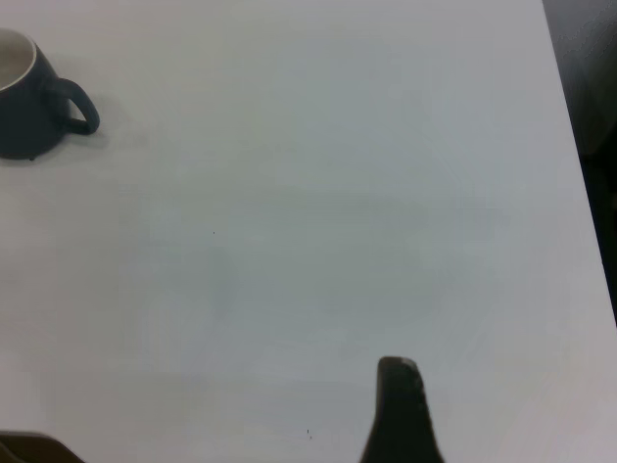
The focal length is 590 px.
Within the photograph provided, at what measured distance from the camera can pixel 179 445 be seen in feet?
1.460

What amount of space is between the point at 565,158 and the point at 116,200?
42.2 cm

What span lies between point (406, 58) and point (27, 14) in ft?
1.328

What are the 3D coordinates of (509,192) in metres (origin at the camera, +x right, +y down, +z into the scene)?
(0.186, -0.036, 0.557)

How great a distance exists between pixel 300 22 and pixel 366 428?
42.6cm

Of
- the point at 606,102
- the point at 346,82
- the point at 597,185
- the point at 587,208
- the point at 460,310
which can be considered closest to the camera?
the point at 460,310

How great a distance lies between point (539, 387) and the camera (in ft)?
1.556

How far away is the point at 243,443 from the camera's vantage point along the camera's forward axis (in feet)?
1.467

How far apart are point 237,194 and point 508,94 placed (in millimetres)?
295

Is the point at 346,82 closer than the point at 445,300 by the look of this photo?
No

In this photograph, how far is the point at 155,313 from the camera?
491mm

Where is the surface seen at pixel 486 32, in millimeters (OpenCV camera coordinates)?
(191, -214, 649)

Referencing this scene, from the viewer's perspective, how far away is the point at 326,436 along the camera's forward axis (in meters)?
0.452

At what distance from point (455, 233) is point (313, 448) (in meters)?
0.224

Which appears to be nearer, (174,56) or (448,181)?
(448,181)

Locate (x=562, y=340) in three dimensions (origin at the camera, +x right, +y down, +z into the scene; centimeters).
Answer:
(20.7, 8.9, 49.3)

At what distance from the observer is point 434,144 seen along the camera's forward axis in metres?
0.579

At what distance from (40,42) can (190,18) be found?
0.512ft

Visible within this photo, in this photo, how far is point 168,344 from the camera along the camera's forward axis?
480 mm

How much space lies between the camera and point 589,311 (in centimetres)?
50.5

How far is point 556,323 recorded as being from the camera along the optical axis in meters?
0.499

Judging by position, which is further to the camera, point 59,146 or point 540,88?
point 540,88

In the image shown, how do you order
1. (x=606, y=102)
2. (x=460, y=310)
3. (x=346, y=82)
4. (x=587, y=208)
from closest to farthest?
(x=460, y=310) < (x=587, y=208) < (x=346, y=82) < (x=606, y=102)
